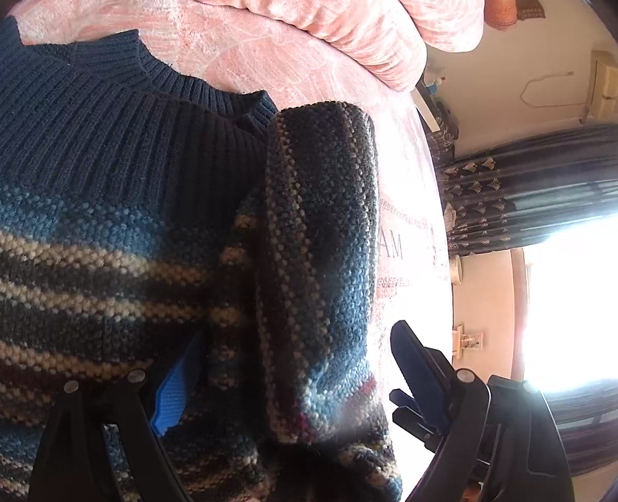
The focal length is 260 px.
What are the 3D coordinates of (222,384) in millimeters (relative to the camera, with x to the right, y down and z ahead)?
(-37, 57, 94)

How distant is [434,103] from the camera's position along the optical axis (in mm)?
1542

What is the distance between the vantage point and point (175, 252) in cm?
10.0

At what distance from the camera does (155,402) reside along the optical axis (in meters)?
0.058

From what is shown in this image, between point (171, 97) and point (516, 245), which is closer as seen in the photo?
point (171, 97)

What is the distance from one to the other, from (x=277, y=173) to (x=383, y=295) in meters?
0.238

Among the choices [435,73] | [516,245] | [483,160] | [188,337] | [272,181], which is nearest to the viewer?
[188,337]

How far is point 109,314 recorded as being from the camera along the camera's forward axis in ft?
0.233

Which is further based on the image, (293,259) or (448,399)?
(293,259)

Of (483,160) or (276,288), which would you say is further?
(483,160)

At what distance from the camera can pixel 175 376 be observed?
0.072m

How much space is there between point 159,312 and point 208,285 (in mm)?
28

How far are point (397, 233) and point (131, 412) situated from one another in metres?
0.380

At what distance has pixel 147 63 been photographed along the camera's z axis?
0.371ft

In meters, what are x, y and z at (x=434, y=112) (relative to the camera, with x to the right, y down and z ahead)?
(0.825, -0.912, 1.359)

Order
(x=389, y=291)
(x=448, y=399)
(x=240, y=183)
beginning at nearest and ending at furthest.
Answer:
(x=448, y=399) < (x=240, y=183) < (x=389, y=291)

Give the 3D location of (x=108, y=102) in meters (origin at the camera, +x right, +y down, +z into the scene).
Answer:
(-0.107, -0.082, 0.088)

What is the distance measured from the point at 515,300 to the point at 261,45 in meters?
2.399

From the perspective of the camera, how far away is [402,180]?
43.4cm

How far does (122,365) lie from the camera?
0.230ft

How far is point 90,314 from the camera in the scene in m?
0.065

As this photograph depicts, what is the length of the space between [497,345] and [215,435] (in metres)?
2.386

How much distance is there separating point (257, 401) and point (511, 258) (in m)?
2.427
